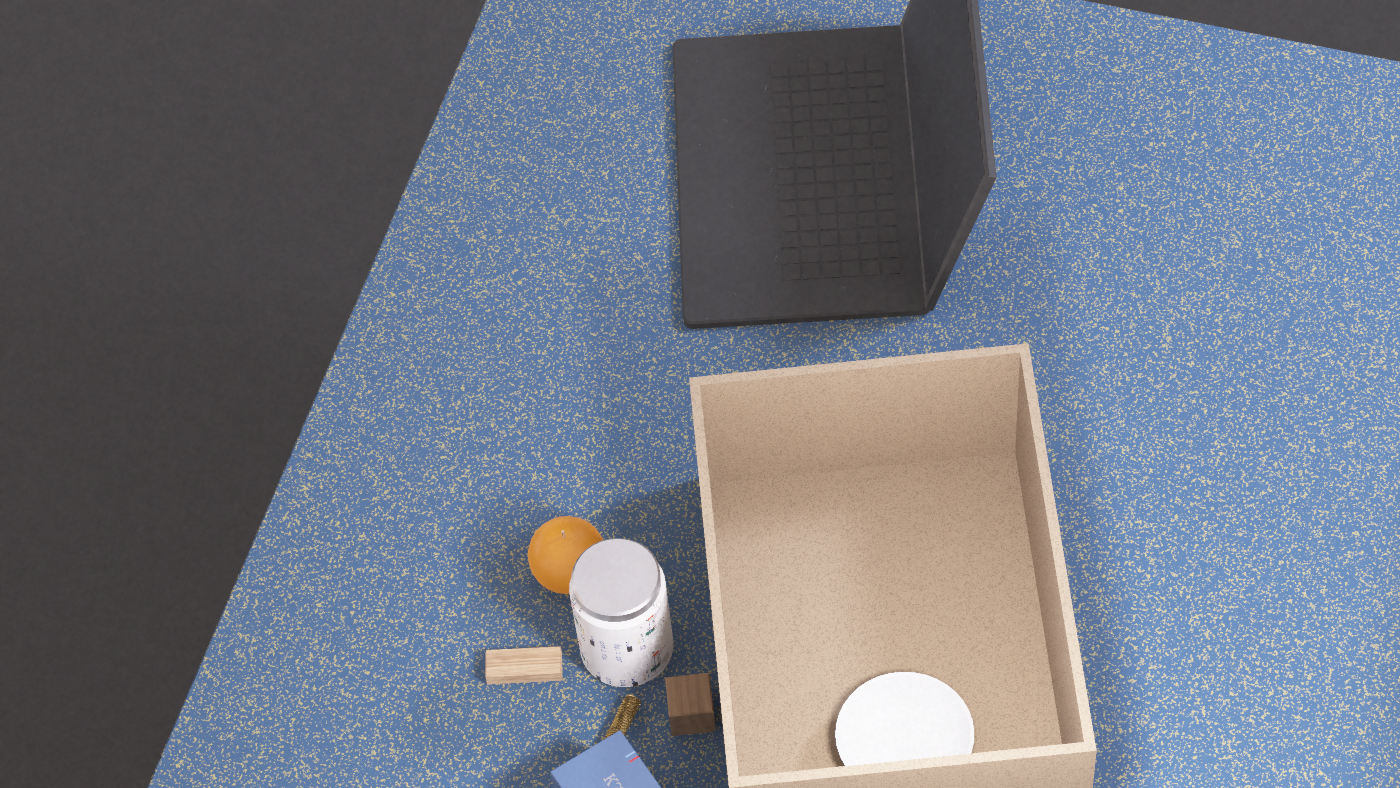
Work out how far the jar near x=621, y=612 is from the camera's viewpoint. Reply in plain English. The camera depth at the jar near x=621, y=612 is 275 cm.
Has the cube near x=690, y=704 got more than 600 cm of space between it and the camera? No
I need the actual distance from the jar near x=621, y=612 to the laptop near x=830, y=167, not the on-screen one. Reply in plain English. As the crow flies, the jar near x=621, y=612 to the laptop near x=830, y=167 is 60 cm.
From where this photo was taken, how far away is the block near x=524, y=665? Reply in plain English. The depth of the block near x=524, y=665 is 286 cm.
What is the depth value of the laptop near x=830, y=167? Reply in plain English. The laptop near x=830, y=167 lies at roughly 315 cm from the camera.
